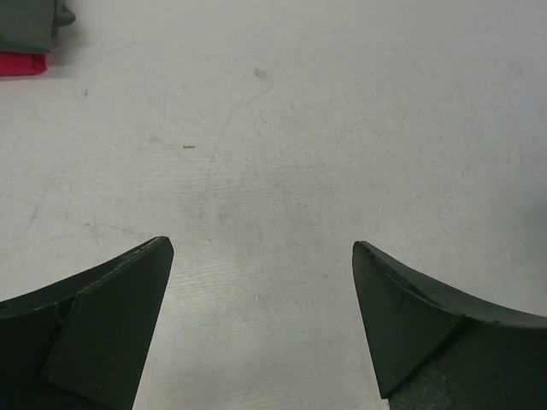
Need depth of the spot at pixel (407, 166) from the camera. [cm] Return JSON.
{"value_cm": 39.1}
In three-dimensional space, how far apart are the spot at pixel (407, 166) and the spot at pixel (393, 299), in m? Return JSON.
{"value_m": 0.327}
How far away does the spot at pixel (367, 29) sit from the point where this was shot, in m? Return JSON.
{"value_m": 0.456}
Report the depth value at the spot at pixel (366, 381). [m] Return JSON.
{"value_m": 0.307}
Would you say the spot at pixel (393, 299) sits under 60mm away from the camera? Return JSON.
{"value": false}
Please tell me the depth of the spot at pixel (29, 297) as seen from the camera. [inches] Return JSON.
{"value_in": 3.2}
